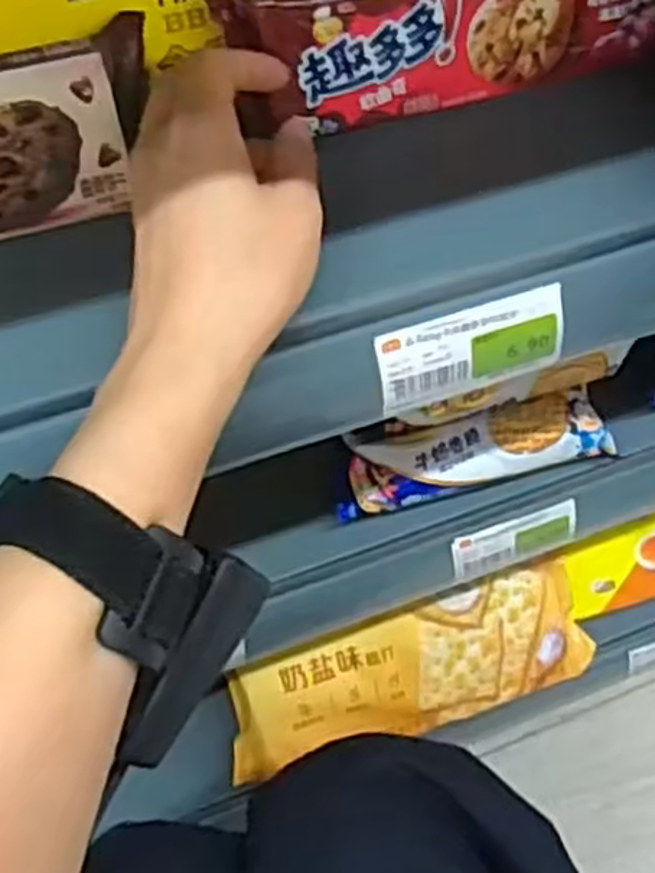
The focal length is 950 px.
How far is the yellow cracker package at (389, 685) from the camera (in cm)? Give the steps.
Opposite edges: (233, 767), (590, 636)
Physical span: about 29.2 cm
Span in pixels = sqrt((590 - 233)^2 + (767 - 636)^2) = 380 px
Distance from the camera = focal length * physical span / span in pixels = 950 * 29.2 / 380 = 73.0 cm
